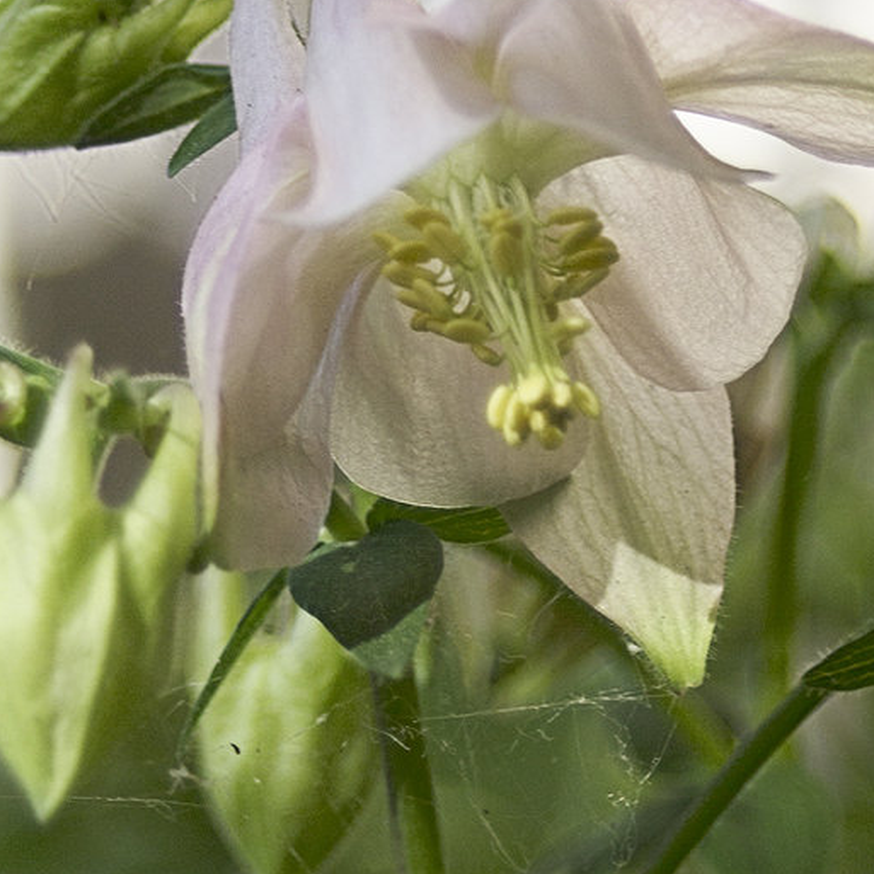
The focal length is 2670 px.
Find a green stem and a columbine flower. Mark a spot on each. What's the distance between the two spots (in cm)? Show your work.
Green stem: at (794, 505), depth ≈ 21.6 cm
Columbine flower: at (520, 232), depth ≈ 16.0 cm
Offset across the image ≈ 2.6 cm
Depth offset = 21.6 − 16.0 = 5.6 cm
Total distance = √(offset across the image² + depth offset²) = √(2.6² + 5.6²) = 6.2 cm
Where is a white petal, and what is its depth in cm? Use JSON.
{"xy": [833, 87], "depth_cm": 15.5}
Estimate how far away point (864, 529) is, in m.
0.270
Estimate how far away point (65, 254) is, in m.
0.181
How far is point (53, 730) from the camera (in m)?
0.165
